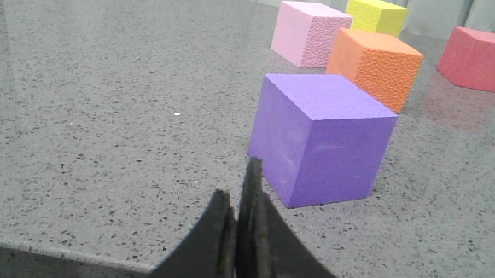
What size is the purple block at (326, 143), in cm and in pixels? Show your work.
Physical size ≈ 8.2 cm
Endpoints: (254, 127), (383, 156)
Size in the image = sqrt((383 - 254)^2 + (156 - 127)^2) = 132 px
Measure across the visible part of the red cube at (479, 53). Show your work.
Physical size ≈ 7.1 cm
Endpoints: (472, 87), (484, 32)
Size in the image = sqrt((484 - 472)^2 + (87 - 32)^2) = 56 px
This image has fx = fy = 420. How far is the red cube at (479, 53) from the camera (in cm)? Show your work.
Distance from the camera = focal length * physical size / size in the image = 420 * 7.1 / 56 = 53.2 cm
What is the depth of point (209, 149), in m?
0.285
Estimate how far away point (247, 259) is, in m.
0.099
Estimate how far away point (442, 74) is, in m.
0.554
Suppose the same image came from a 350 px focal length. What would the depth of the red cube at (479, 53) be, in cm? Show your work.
Distance from the camera = focal length * physical size / size in the image = 350 * 7.1 / 56 = 44.4 cm
